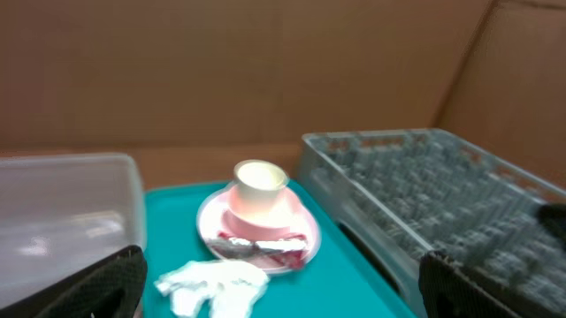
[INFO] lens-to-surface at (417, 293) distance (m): 0.364
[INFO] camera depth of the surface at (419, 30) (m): 0.758
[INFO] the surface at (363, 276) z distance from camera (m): 0.417
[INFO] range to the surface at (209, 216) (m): 0.439
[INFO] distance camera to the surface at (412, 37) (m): 0.761
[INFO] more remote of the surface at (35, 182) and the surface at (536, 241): surface at (536, 241)
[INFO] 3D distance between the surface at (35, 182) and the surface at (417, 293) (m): 0.497
